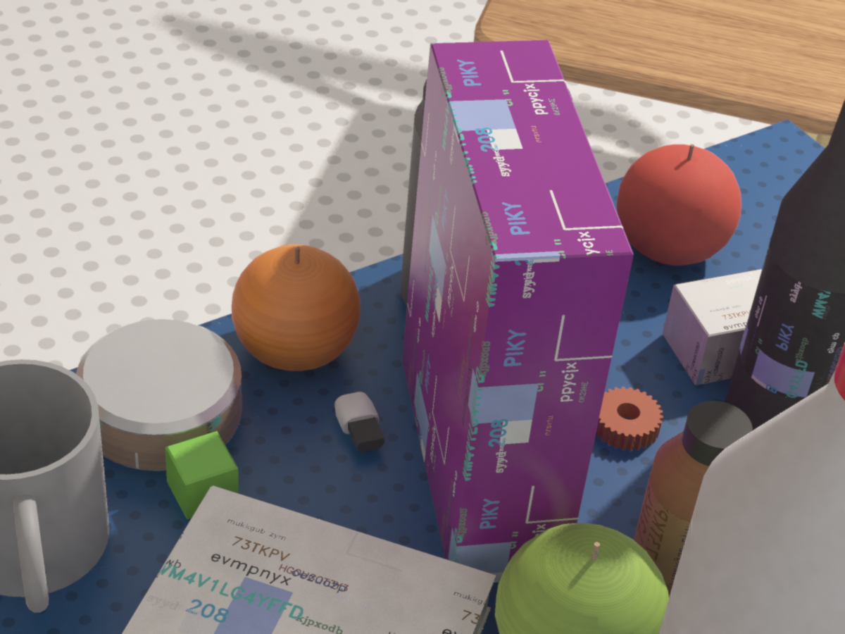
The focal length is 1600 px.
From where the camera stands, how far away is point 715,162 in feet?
3.106

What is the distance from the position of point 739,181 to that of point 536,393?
400mm

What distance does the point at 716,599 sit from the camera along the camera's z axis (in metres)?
0.514

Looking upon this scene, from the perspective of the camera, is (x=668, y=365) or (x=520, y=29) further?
(x=520, y=29)

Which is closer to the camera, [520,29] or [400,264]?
[400,264]

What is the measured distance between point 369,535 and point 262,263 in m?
0.160

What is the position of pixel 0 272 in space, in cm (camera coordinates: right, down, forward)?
(-55.9, -5.8, 212.0)

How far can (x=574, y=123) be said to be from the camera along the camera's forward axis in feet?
2.348

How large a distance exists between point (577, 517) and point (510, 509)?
35 millimetres

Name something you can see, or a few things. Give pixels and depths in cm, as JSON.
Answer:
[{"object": "can", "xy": [161, 389], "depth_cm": 81.9}, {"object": "box", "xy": [508, 298], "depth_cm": 65.7}]

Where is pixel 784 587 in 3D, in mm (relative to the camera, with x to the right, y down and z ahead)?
(111, 83, 491)

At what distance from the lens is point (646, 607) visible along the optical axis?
0.703 meters

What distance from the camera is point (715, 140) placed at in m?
2.462

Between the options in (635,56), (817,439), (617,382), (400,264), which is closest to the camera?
(817,439)

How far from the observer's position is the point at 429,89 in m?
0.766

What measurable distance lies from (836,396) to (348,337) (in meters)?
0.422

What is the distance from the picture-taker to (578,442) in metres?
0.725

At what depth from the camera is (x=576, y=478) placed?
29.22 inches
